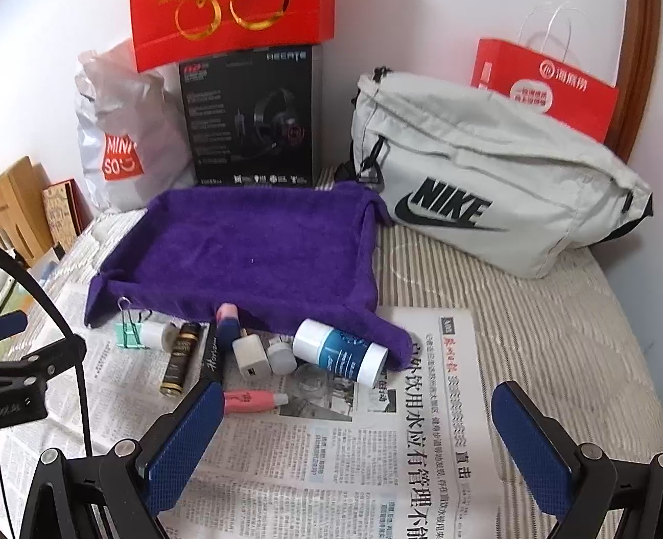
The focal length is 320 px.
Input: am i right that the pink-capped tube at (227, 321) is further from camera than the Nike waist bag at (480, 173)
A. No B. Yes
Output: A.
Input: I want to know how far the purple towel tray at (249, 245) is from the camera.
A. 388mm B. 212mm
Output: A.
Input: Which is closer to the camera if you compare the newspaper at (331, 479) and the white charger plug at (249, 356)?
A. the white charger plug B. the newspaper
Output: B.
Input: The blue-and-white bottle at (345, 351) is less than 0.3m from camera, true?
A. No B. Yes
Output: B.
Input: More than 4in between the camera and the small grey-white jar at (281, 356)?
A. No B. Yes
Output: B.
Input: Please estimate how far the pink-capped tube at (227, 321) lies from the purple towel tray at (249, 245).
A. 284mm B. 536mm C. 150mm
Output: C.
